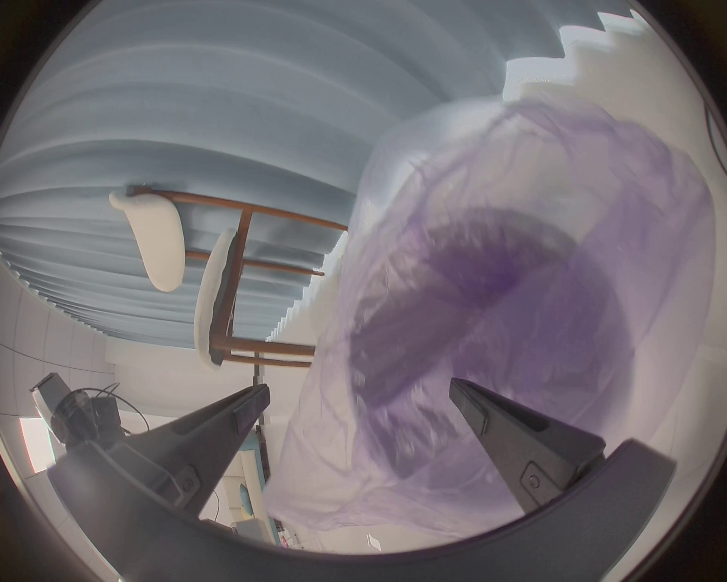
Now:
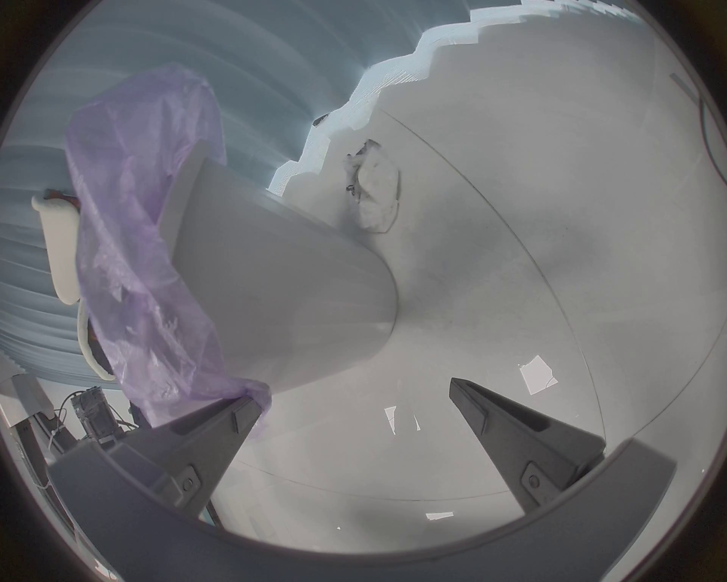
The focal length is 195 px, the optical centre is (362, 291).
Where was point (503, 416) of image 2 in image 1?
on the gripper
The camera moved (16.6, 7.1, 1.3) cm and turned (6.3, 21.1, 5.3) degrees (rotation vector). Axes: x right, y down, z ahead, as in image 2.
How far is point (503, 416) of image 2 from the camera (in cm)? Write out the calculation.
Same point in image 1: it moves with the camera, so can't triangulate
Depth by eye ≈ 5.1 cm
